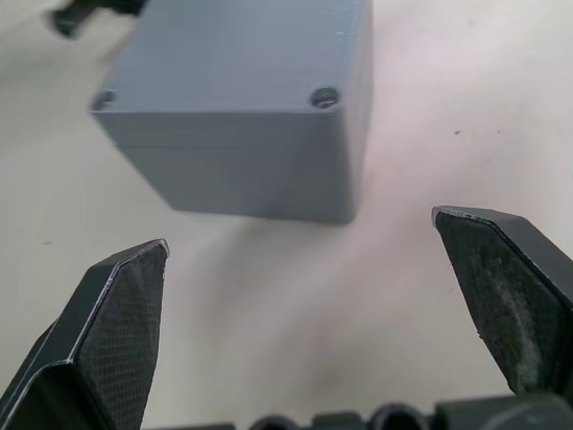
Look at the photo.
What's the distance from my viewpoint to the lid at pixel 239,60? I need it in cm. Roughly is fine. The lid at pixel 239,60 sits about 12 centimetres away.
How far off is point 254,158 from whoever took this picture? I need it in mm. 121 millimetres from the camera.
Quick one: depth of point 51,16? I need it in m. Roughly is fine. I'd say 0.21 metres.
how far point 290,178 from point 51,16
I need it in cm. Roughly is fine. roughly 18 centimetres
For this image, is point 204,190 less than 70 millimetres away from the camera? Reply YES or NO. NO.
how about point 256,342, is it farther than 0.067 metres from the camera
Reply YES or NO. YES.
